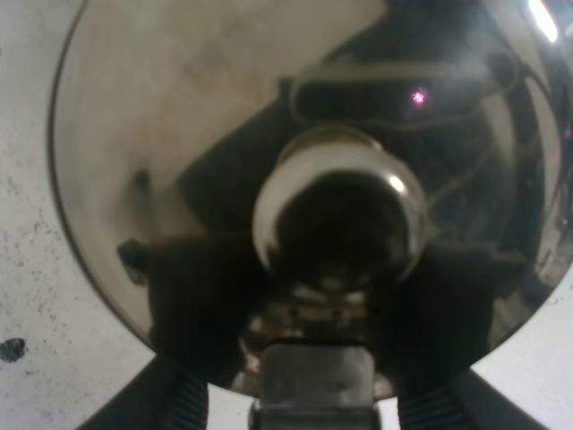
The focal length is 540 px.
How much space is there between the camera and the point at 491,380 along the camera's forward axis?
0.611 ft

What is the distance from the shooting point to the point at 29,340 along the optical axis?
184 mm

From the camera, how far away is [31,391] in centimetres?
19.0

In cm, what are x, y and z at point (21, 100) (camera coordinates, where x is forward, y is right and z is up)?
(16.2, -7.8, 3.3)

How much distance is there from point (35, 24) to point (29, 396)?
0.404ft

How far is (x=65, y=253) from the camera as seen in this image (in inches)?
6.89

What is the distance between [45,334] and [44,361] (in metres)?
0.010

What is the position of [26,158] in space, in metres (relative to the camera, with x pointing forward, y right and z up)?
(0.167, -0.078, 0.016)

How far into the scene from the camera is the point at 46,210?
0.562 feet

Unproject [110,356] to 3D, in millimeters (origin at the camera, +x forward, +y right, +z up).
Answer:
(186, -59, -49)

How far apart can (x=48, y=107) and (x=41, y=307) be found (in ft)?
0.215

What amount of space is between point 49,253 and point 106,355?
39mm

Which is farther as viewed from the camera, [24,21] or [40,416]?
[40,416]

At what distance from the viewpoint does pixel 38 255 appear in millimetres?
175

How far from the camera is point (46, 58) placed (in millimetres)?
158

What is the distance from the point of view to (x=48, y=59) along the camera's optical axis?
0.519 feet

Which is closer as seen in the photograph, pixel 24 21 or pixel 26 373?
pixel 24 21

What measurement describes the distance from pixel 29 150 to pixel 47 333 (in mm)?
62

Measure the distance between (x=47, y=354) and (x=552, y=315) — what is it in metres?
0.168

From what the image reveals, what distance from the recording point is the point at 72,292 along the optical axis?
179 mm
